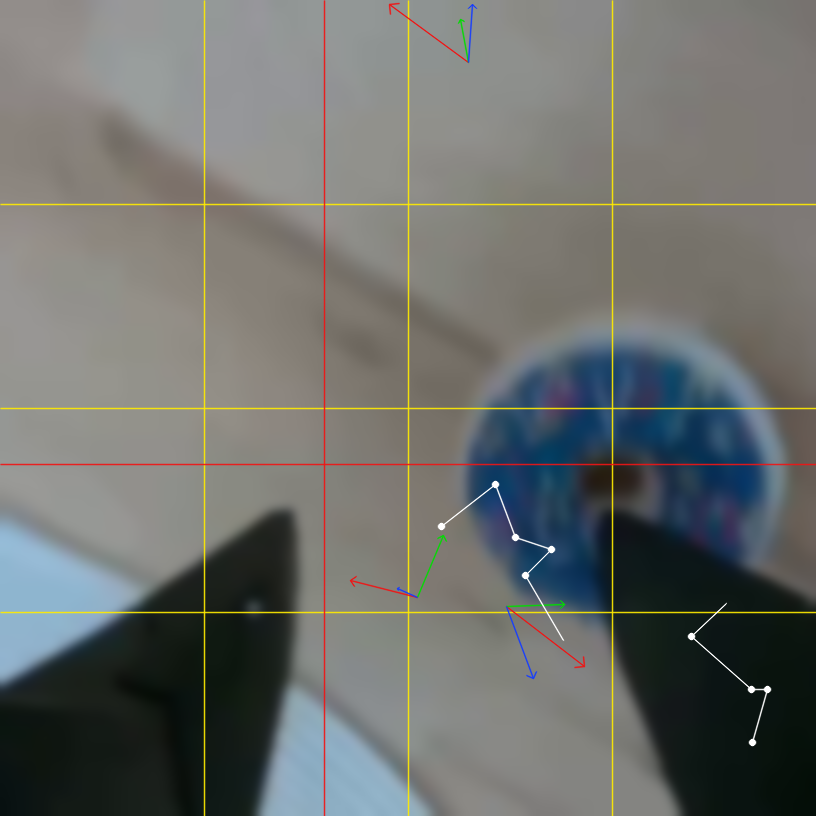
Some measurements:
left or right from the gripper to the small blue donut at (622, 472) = Right.
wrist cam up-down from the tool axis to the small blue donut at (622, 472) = Up by 0.8 cm.
